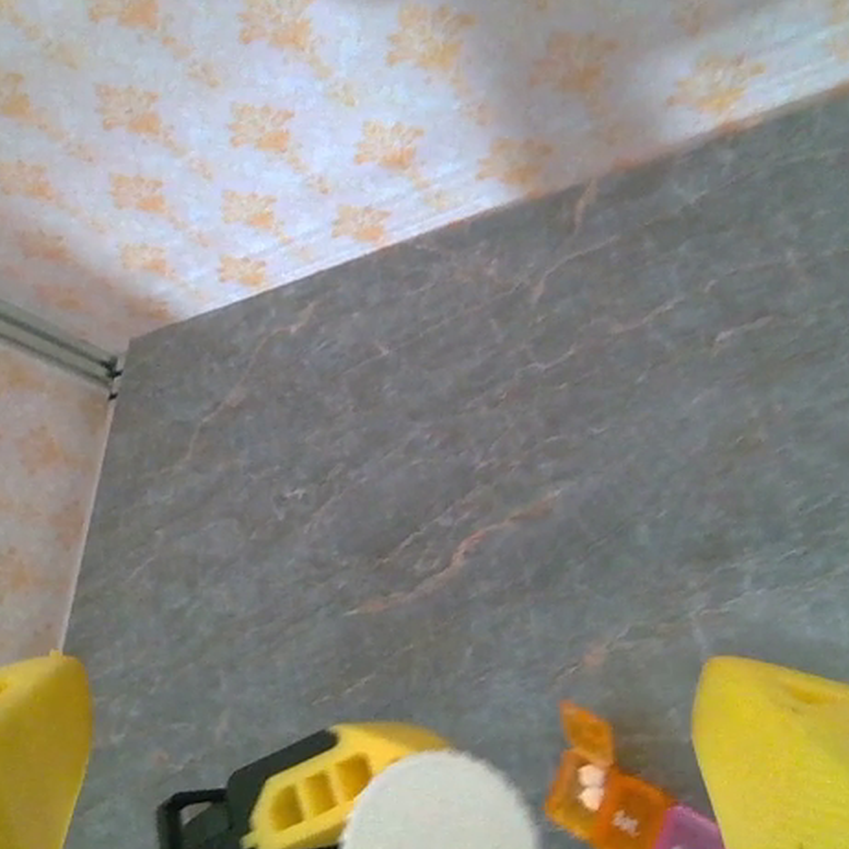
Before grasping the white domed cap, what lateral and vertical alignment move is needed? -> 10 mm right, 67 mm down
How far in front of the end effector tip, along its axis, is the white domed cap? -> 31 mm
